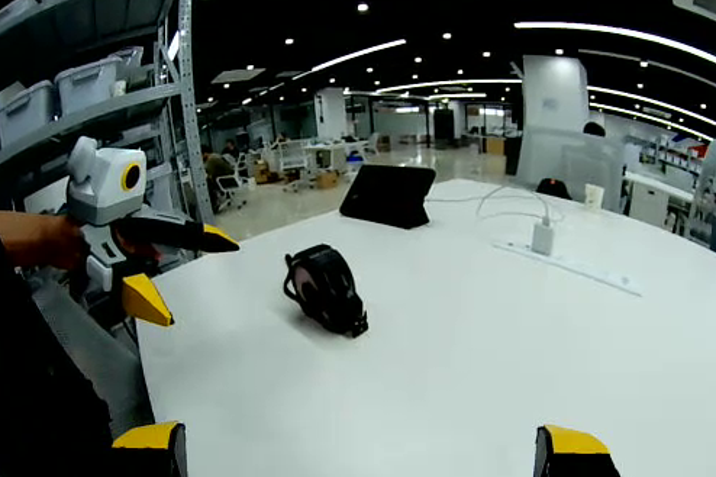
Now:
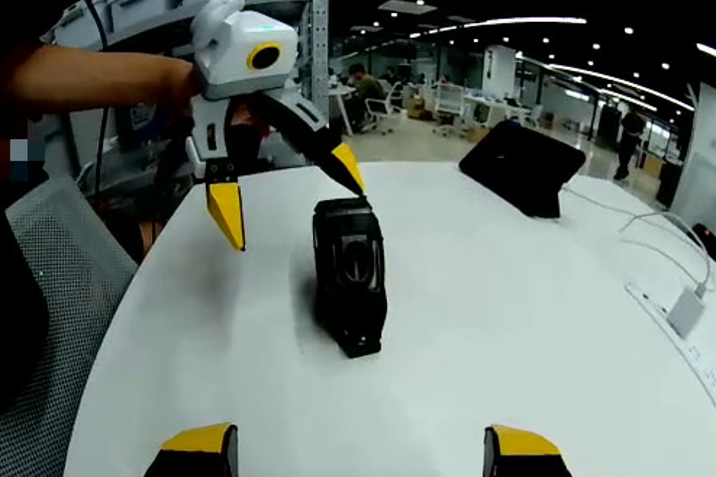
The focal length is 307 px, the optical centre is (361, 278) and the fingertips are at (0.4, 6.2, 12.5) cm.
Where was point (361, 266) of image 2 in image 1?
[345, 277]
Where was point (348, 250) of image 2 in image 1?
[333, 271]
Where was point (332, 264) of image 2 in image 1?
[328, 284]
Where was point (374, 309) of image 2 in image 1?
[356, 303]
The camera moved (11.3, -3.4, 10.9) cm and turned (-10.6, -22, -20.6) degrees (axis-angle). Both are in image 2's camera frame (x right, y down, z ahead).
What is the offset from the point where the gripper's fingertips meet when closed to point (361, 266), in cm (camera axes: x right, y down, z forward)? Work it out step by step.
Same point in image 1: (345, 277)
Lens distortion: small
Corrected for the turn = (345, 277) rotated by (10.6, 22, 20.6) degrees = (478, 235)
Disparity in x = 478 − 361 = 117 px
Pixels from centre = 478 − 361 = 117 px
Depth = (focal length × move right − pixels from centre × move ahead) / disparity = (307 × 11.3 − 117 × 10.9) / 117 = (3469.1 − 1275.3) / 117 = 2193.8 / 117 = 18.8 cm
Right of the camera = (x − centre x) × depth / focal length = (361 − 361) × 18.8 / 307 = 0.0 cm
Down from the camera = (y − centre y) × depth / focal length = (266 − 278) × 18.8 / 307 = -0.7 cm
Offset = (right, down, depth) − fingertips = (0.0, -0.7, 18.8) − (0.4, 6.2, 12.5) = (-0.4, -6.9, 6.3) cm
Between the fingers? no
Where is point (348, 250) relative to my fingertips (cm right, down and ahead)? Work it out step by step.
Same point in image 1: (333, 271)
Lens distortion: small
Corrected for the turn = (333, 271) rotated by (10.6, 22, 20.6) degrees = (468, 224)
Disparity in x = 468 − 348 = 120 px
Pixels from centre = 468 − 361 = 107 px
Depth = (focal length × move right − pixels from centre × move ahead) / disparity = (307 × 11.3 − 107 × 10.9) / 120 = (3469.1 − 1166.3) / 120 = 2302.8 / 120 = 19.2 cm
Right of the camera = (x − centre x) × depth / focal length = (348 − 361) × 19.2 / 307 = -0.8 cm
Down from the camera = (y − centre y) × depth / focal length = (250 − 278) × 19.2 / 307 = -1.8 cm
Offset = (right, down, depth) − fingertips = (-0.8, -1.8, 19.2) − (0.4, 6.2, 12.5) = (-1.2, -8.0, 6.7) cm
Between the fingers? no
